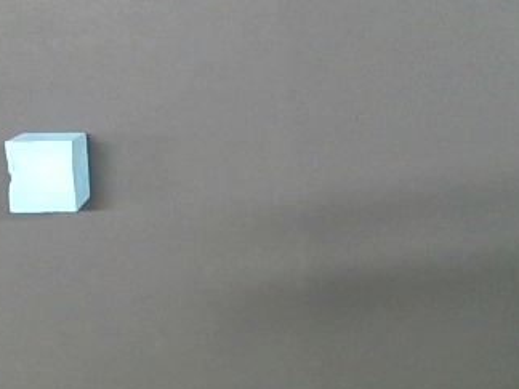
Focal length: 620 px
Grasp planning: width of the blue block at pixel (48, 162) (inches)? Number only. 2.6
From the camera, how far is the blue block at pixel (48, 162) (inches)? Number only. 20.5
